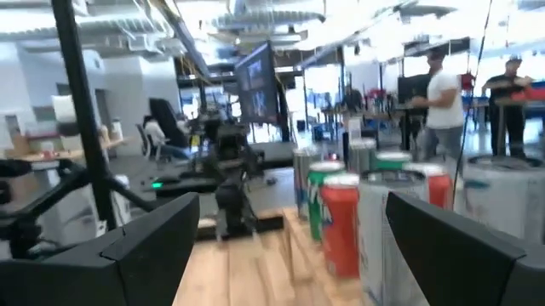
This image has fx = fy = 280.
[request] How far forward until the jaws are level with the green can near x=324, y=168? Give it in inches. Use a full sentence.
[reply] The forward distance from the fingertips along the tool axis to the green can near x=324, y=168 is 11.2 in.
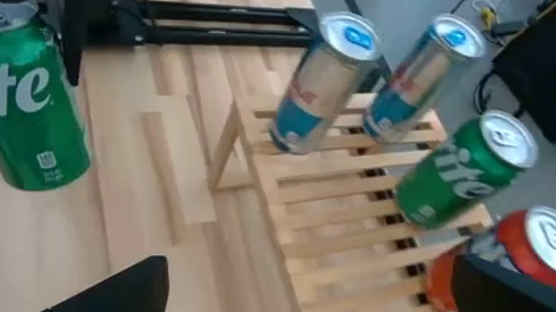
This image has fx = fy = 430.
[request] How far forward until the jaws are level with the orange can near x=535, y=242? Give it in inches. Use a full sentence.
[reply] The forward distance from the fingertips along the tool axis to the orange can near x=535, y=242 is 7.0 in.
